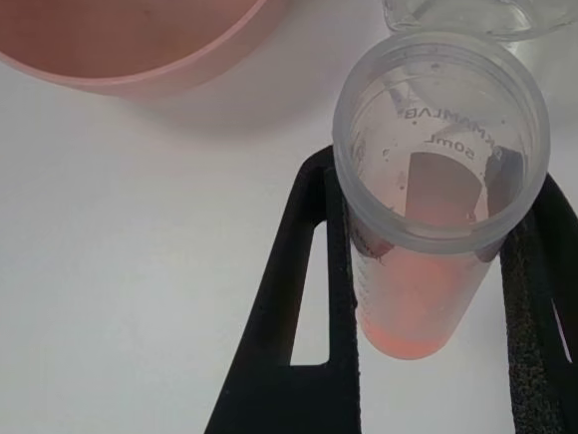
Along the camera's viewing axis, the surface at [307, 27] is 12.5 inches out.
The distance between the lens and the surface at [207, 262] is 12.2 inches.
From the surface at [272, 208] to the surface at [406, 424] it is 4.5 inches.
Straight-line distance, the surface at [116, 139] to the surface at [207, 262]: 3.1 inches.
The depth of the surface at [406, 424] is 11.1 inches.
